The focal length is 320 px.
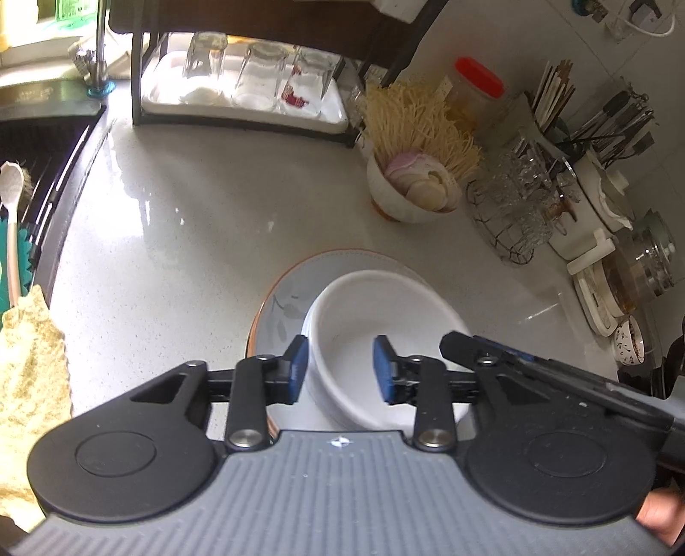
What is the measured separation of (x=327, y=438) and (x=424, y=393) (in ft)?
0.104

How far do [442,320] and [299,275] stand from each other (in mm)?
109

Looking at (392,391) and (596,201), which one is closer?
(392,391)

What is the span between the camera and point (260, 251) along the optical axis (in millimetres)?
296

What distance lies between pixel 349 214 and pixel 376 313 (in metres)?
0.178

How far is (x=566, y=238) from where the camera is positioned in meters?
0.531

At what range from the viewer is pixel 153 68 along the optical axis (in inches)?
13.01

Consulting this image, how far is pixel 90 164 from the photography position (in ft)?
0.831

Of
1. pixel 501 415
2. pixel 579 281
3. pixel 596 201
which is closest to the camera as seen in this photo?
pixel 501 415

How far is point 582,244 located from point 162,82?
2.515 ft

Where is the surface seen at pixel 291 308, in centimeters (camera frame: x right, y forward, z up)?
(-3.7, 23.5, -2.9)

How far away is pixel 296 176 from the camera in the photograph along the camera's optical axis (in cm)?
35.8

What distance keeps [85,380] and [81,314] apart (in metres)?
0.056

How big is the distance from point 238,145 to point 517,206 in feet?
1.252

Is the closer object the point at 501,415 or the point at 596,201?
the point at 501,415

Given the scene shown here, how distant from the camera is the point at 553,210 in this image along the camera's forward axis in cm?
37.8

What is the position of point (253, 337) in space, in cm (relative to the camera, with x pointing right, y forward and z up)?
(-5.9, 20.7, -4.6)

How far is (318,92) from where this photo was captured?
15.31 inches

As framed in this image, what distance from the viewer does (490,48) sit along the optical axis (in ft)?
1.363

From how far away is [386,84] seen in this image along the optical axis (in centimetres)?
33.1

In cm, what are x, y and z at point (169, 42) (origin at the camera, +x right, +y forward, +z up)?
(-26.7, 35.0, 35.1)

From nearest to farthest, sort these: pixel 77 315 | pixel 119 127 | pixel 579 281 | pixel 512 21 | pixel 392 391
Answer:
pixel 392 391, pixel 77 315, pixel 119 127, pixel 512 21, pixel 579 281
